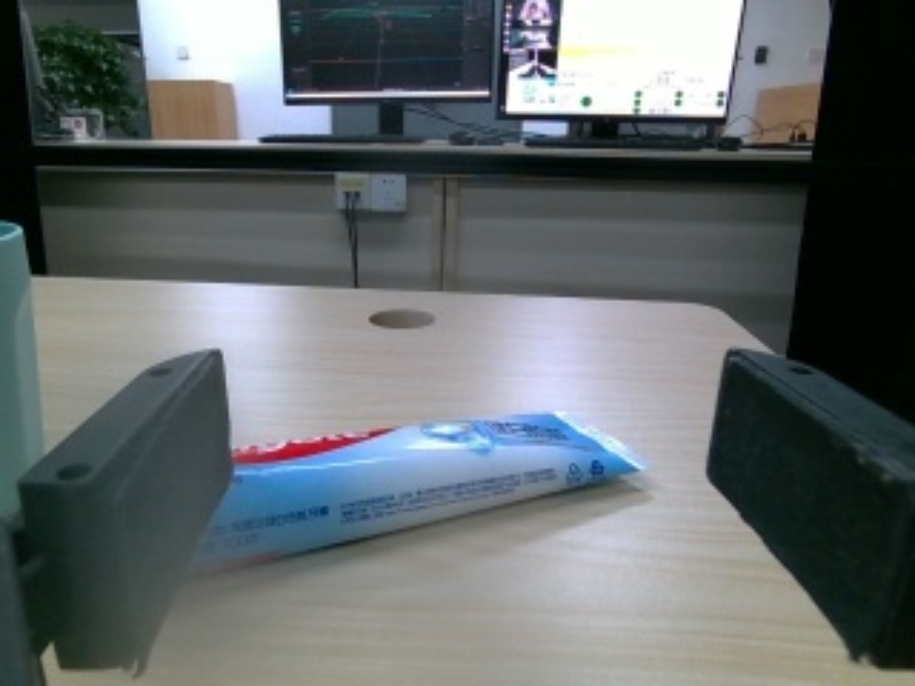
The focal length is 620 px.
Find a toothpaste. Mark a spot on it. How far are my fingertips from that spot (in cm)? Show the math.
Where the fingertips would meet: at (465, 378), depth ≈ 11.2 cm
Toothpaste: at (413, 478), depth ≈ 21.3 cm
Ahead = object depth − fingertip depth = 21.3 − 11.2 = 10.1 cm
Right of the fingertips ≈ -1.0 cm
Down from the fingertips ≈ 4.0 cm
Total distance = √(ahead² + right² + down²) = √(10.1² + (-1.0)² + 4.0²) = 10.9 cm
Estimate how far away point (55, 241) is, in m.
1.539
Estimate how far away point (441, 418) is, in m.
0.306
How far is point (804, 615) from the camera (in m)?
0.182
